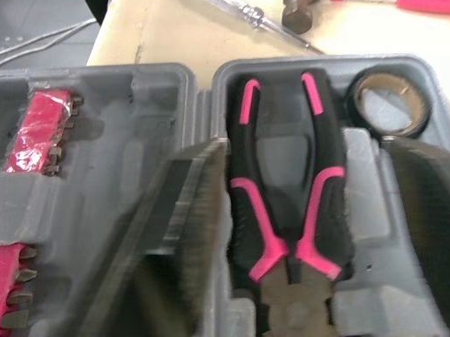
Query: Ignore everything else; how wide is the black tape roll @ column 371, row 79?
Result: approximately 4.3 cm
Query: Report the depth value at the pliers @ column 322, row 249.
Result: approximately 12.0 cm
